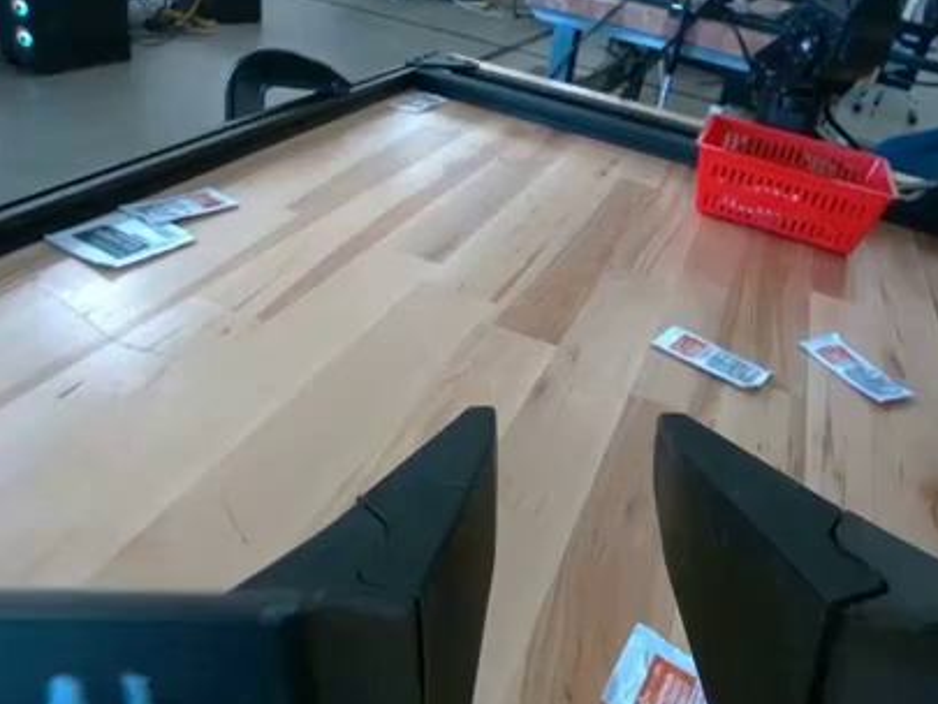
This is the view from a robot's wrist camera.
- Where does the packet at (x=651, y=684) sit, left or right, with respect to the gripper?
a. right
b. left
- a
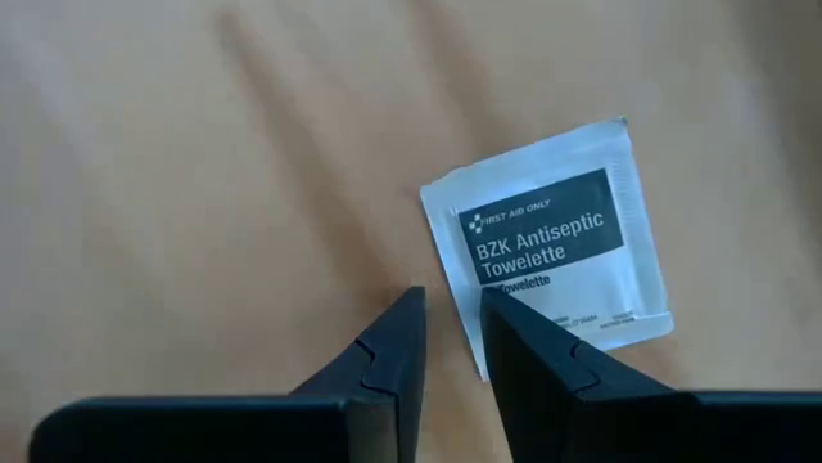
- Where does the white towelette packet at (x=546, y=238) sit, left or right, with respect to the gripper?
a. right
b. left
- a
